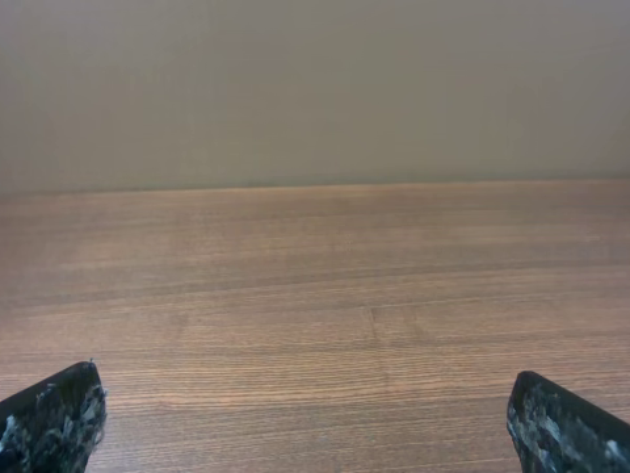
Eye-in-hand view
**depth from camera for the plain wall at pixel (311, 91)**
0.571m

**What's the length of the vector from the plain wall at pixel (311, 91) to the spot at (232, 55)?**
0.111m

**Which of the spot at (565, 151) and the spot at (32, 88) is at the greater distance from the camera?**
the spot at (565, 151)

**Depth to the spot at (232, 55), please.**
0.544m

**Estimate the camera's range to the spot at (189, 315).**
0.375m

**Relative to the camera, is the spot at (364, 157) farther off than the spot at (479, 375)?**
yes

**What is the depth value of the spot at (626, 333)?**
0.355m

**Using depth, how far is the spot at (189, 315) from the spot at (32, 88)?**
0.408m

